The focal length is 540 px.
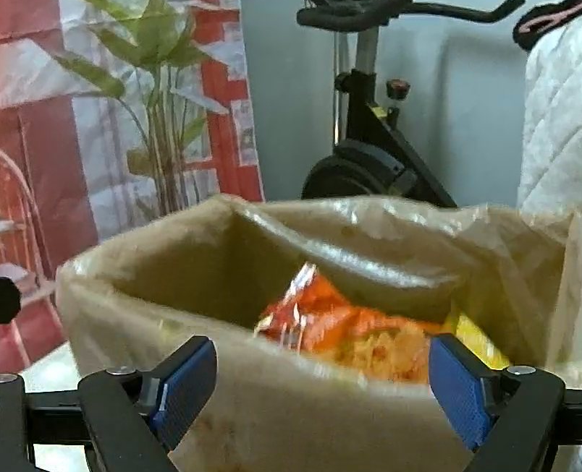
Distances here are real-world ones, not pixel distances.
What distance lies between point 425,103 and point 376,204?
50.23 inches

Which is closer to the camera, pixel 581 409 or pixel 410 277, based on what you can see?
pixel 581 409

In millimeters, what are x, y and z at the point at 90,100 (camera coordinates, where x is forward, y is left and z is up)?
(1028, 410, 269)

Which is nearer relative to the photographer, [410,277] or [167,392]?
[167,392]

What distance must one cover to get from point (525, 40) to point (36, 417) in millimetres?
1086

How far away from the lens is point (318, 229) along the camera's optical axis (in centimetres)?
43.9

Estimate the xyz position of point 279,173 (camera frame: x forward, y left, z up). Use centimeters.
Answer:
(177.9, 3.8, 20.6)

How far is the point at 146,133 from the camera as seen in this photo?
1.113 metres

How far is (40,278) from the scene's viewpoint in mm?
1049

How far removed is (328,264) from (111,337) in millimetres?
213

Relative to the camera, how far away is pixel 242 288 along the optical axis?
1.562 feet

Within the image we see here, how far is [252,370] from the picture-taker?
231 millimetres

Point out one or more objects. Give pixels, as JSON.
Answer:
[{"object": "snack packets", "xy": [347, 328]}]

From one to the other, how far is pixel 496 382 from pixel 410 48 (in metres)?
1.626

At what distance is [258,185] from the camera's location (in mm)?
1296

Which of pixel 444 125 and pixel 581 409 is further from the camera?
pixel 444 125

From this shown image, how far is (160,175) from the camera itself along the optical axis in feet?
3.784

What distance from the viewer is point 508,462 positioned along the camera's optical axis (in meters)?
0.065
